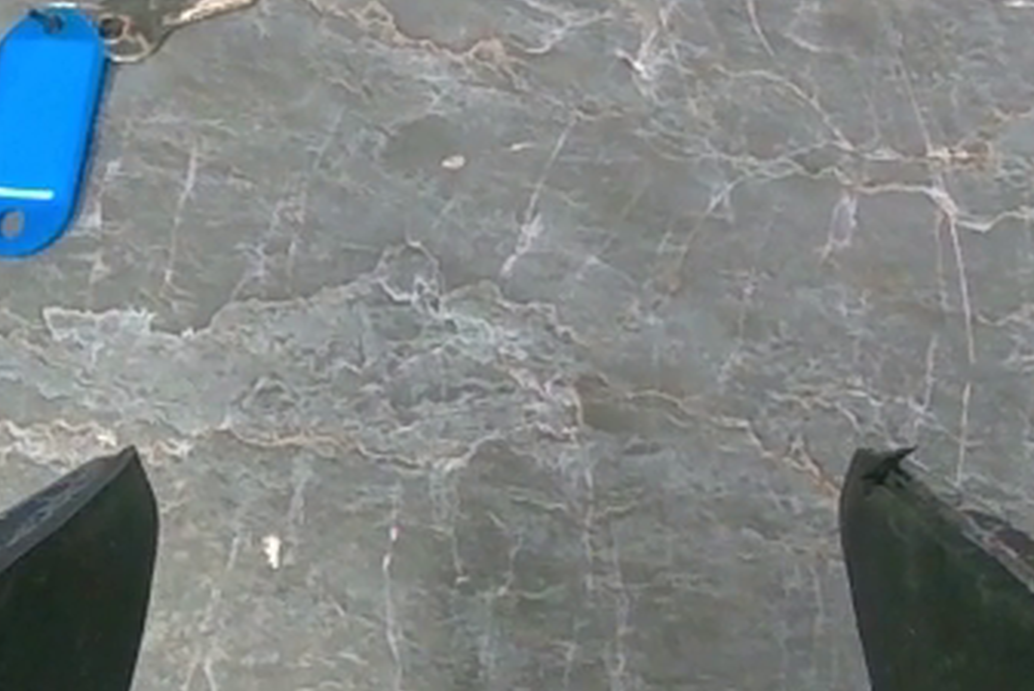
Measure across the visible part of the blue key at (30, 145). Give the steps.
True size ≈ 4.8 cm
Edge pixels: (3, 256), (65, 8)
Apparent size = sqrt((65 - 3)^2 + (256 - 8)^2) = 256 px
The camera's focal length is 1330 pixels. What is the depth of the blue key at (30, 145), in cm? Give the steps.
Depth = focal length * true size / apparent size = 1330 * 4.8 / 256 = 24.9 cm
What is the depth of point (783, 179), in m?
0.23
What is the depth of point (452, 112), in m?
0.24
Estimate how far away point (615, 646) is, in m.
0.21
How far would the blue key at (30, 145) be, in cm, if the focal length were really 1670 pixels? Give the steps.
Depth = focal length * true size / apparent size = 1670 * 4.8 / 256 = 31.3 cm
